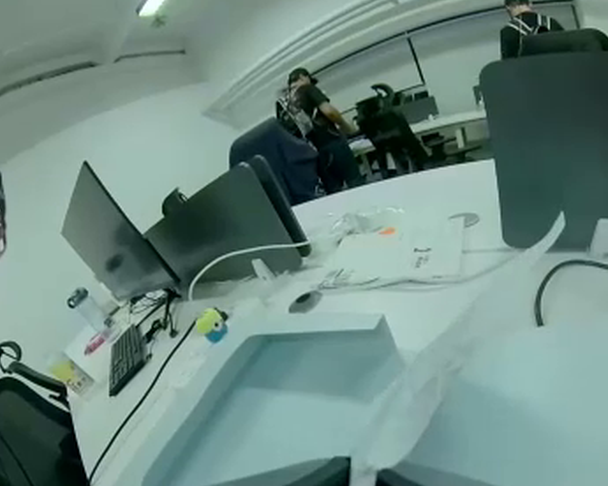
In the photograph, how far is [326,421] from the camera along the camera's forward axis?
23.0 cm

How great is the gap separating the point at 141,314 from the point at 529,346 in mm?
1223

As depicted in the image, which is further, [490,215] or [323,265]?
[323,265]

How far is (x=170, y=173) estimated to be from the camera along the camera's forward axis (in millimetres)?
3259

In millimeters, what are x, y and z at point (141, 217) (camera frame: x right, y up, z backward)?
(-1797, 355, -2911)

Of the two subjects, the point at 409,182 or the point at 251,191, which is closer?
the point at 251,191

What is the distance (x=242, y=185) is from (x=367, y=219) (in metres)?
0.284

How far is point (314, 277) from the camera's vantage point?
0.555 meters

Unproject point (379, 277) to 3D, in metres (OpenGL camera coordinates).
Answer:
(0.120, -0.052, -0.411)

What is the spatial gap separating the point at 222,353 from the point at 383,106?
2.063 metres

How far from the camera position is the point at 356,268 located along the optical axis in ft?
1.547

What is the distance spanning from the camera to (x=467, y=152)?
5.381ft

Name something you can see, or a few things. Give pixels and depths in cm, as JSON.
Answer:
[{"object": "tray", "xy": [362, 331], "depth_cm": 25.4}]

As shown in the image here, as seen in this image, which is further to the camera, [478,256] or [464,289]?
[478,256]

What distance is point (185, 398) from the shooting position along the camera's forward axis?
0.288 m

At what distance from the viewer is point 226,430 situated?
27.7 cm

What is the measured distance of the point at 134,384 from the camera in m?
0.536
